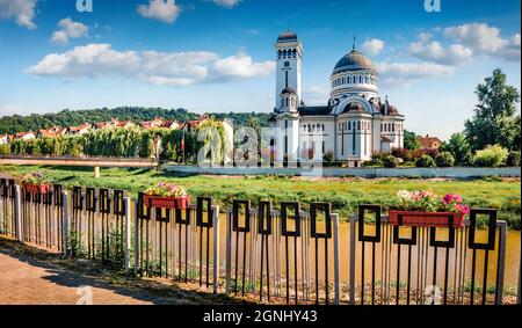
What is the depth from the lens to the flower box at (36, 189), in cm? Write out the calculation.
Edges: (23, 188), (49, 188)
True size across the view ~ 35.2 cm
Size in pixels = 49 - 23 = 26 px
Focal length ~ 390 px
Depth = focal length * true size / size in pixels = 390 * 35.2 / 26 = 528.0 cm
